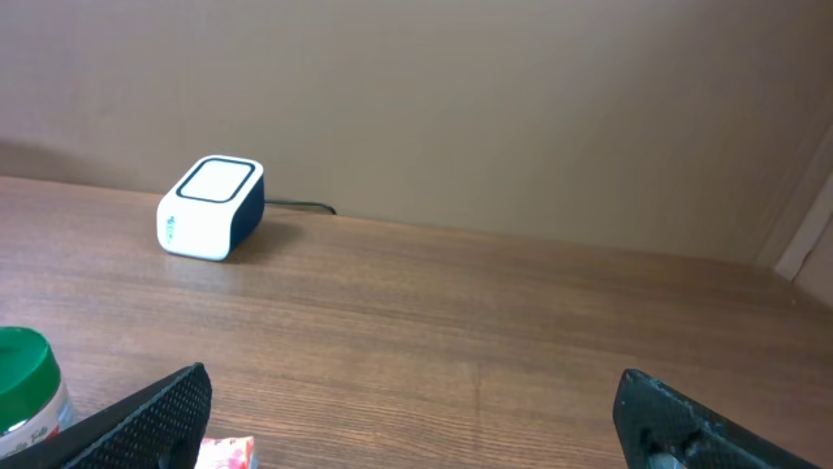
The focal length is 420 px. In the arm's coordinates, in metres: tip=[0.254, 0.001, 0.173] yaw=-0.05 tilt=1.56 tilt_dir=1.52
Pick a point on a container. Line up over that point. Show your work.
Container: at (35, 404)
Where the gripper would land: below the picture
Error right in the picture: about -0.182 m
Error up in the picture: about 0.084 m
Picture right, in the arm's axes = (cos(yaw), sin(yaw)) = (cos(-0.05), sin(-0.05)) = (0.999, -0.050)
Picture up, in the arm's axes = (-sin(yaw), cos(yaw)) = (0.050, 0.999)
Move = error right * picture right + error up * picture up = -0.182 * (0.999, -0.050) + 0.084 * (0.050, 0.999) = (-0.178, 0.093) m
Goal = tip + move = (0.254, 0.001) + (-0.178, 0.093) = (0.076, 0.094) m
Distance to move = sqrt((-0.178)^2 + 0.093^2) = 0.201 m
Lined up before the move (within 0.02 m)? 0.201 >= 0.02, so no
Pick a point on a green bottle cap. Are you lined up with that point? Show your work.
Green bottle cap: at (30, 371)
Where the gripper would land: below the picture
Error right in the picture: about -0.185 m
Error up in the picture: about 0.090 m
Picture right, in the arm's axes = (cos(yaw), sin(yaw)) = (cos(-0.05), sin(-0.05)) = (0.999, -0.050)
Picture up, in the arm's axes = (-sin(yaw), cos(yaw)) = (0.050, 0.999)
Move = error right * picture right + error up * picture up = -0.185 * (0.999, -0.050) + 0.090 * (0.050, 0.999) = (-0.180, 0.099) m
Goal = tip + move = (0.254, 0.001) + (-0.180, 0.099) = (0.074, 0.100) m
Distance to move = sqrt((-0.180)^2 + 0.099^2) = 0.205 m
Lined up (within 0.02 m)? 0.205 >= 0.02, so no
